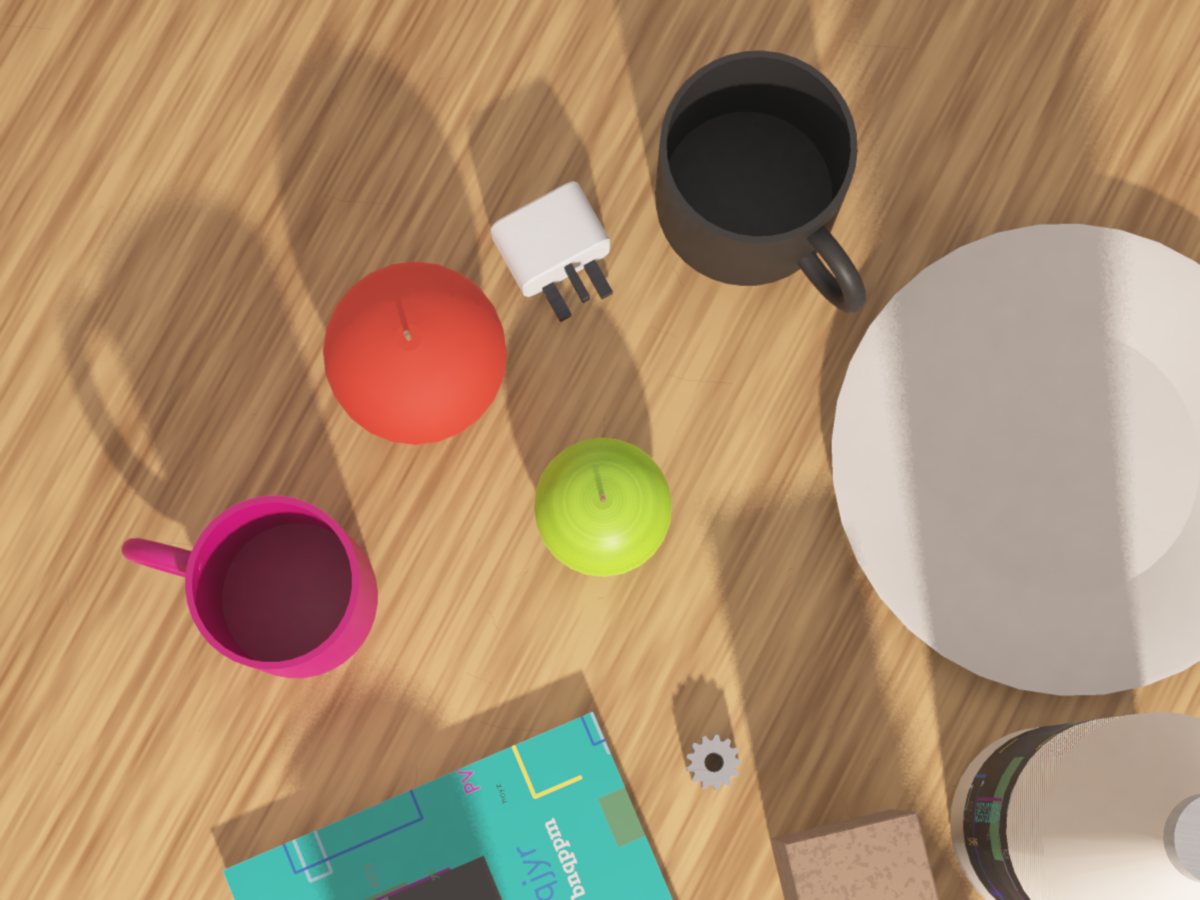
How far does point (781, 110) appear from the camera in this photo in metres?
1.12

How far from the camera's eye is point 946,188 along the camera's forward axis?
44.77 inches

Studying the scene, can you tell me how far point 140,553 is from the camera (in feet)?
3.41

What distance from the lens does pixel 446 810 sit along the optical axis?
108.4 cm

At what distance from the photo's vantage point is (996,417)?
44.01 inches

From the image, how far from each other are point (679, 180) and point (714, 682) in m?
0.23

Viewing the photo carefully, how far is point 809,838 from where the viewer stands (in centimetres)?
100.1

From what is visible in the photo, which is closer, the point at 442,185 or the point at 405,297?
the point at 405,297

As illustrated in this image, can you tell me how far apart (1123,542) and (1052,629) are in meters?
0.05

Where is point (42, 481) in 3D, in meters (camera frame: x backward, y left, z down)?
(-1.119, 0.259, 0.015)

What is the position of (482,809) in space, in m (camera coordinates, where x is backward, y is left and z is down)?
(-1.084, 0.053, 0.162)

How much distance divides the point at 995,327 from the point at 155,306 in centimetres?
39.2

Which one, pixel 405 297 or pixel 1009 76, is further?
pixel 1009 76

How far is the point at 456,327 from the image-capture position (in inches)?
41.55

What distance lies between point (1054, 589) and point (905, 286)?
155 millimetres

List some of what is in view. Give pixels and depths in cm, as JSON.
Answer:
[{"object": "gear", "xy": [724, 756], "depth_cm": 108.2}, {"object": "charger", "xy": [554, 246], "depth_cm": 110.0}]

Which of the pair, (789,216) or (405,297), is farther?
(789,216)

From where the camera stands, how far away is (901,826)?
1.00 metres
